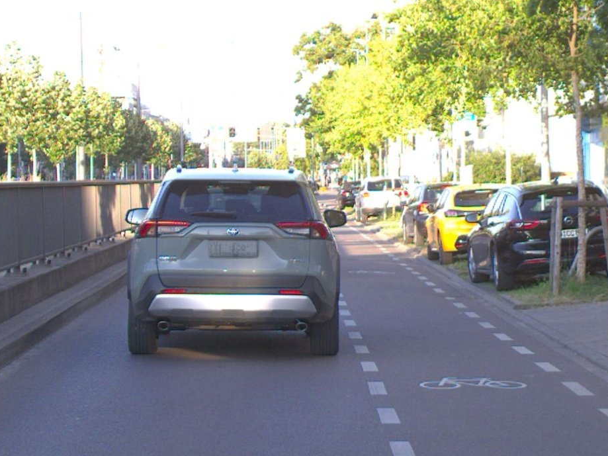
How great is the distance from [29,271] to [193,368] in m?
5.33

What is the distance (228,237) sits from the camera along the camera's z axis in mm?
18751

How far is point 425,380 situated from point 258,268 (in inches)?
69.6

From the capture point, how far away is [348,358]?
19461 millimetres

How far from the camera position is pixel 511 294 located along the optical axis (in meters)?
31.4

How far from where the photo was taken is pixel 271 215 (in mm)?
20327

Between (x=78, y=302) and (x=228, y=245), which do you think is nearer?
(x=228, y=245)

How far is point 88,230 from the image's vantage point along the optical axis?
3033 cm

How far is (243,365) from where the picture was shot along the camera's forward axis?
19.3 m

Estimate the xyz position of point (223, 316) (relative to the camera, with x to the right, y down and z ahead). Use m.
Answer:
(-0.66, 0.73, 18.76)

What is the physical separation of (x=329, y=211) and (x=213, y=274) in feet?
3.63

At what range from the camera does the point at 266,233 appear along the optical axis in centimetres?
1880

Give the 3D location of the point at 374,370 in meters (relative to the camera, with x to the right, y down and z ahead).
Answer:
(0.59, 1.19, 19.11)

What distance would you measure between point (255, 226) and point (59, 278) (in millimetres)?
6757

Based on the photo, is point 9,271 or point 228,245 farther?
point 9,271

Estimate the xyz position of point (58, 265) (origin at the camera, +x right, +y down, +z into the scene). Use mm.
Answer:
(-2922, 444, 26979)

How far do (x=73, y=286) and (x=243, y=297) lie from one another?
8051 millimetres

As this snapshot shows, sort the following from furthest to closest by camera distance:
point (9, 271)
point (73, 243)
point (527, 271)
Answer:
point (527, 271), point (73, 243), point (9, 271)

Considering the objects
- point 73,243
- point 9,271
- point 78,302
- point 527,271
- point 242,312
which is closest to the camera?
point 242,312

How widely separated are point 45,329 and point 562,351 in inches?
192

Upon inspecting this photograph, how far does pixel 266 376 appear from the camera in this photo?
18295 mm

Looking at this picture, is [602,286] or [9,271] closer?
[9,271]

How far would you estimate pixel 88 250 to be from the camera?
98.0ft
